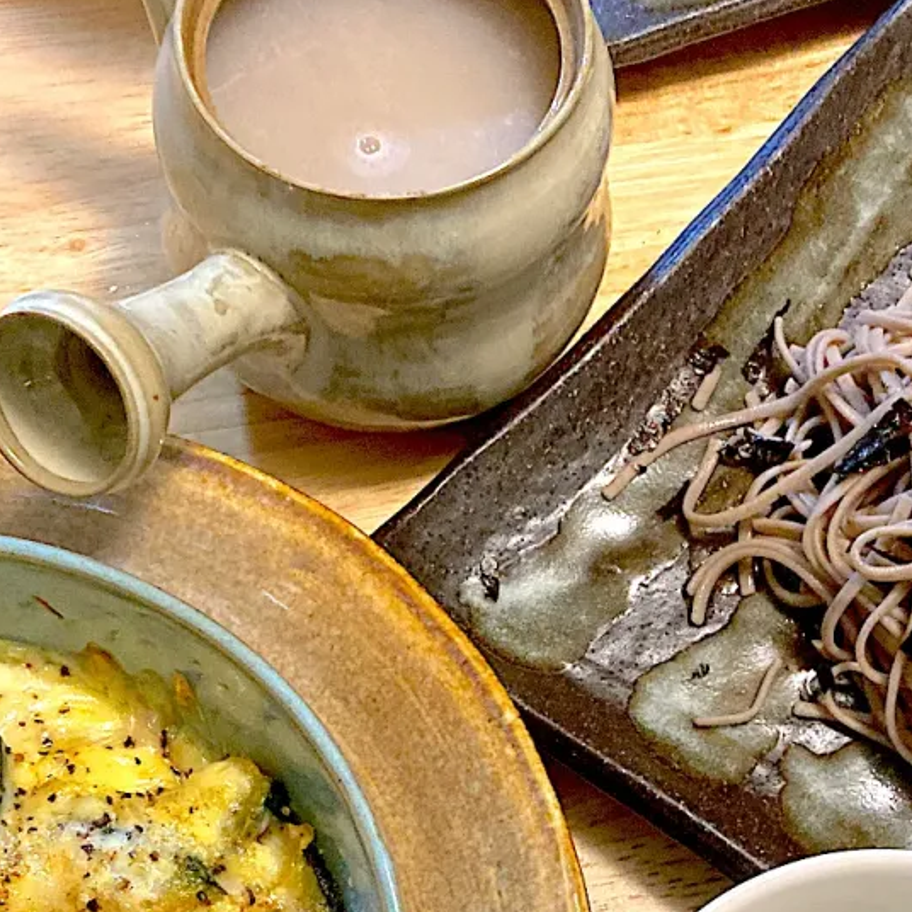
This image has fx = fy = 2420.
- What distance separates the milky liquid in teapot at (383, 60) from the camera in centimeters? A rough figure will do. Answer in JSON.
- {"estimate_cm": 44}
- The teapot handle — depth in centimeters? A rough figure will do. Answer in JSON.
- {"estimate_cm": 37}
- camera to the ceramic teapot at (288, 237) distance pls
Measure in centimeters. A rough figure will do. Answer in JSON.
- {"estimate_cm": 41}
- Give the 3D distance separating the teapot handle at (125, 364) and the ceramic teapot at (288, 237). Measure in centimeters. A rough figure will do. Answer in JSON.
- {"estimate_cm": 5}
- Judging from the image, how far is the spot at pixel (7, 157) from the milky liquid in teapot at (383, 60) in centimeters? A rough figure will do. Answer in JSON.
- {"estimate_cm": 10}
